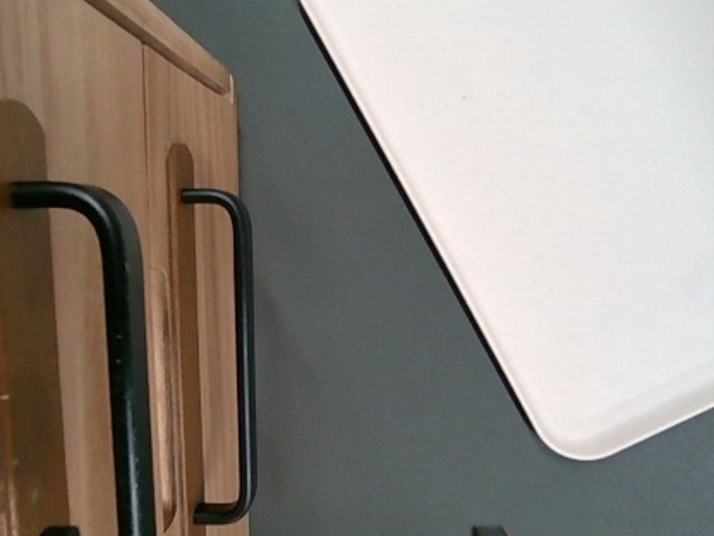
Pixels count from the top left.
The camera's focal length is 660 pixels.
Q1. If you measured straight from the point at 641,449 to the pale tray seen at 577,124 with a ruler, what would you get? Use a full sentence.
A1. The straight-line distance between the point at 641,449 and the pale tray seen at 577,124 is 21.5 centimeters.

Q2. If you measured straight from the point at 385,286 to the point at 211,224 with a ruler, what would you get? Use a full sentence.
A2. The straight-line distance between the point at 385,286 and the point at 211,224 is 14.1 centimeters.

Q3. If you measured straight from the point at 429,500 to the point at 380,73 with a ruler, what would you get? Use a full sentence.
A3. The straight-line distance between the point at 429,500 and the point at 380,73 is 28.8 centimeters.

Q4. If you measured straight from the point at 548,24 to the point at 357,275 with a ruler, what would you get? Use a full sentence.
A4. The straight-line distance between the point at 548,24 and the point at 357,275 is 19.4 centimeters.

